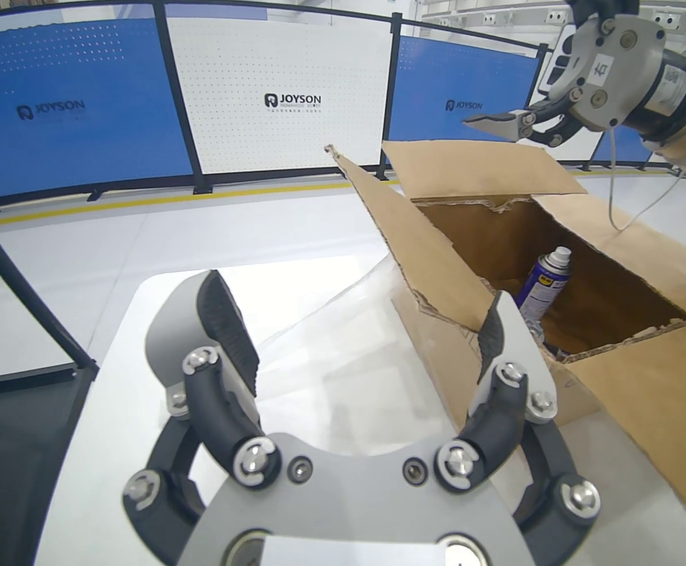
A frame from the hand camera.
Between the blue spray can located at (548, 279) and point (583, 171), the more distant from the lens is point (583, 171).
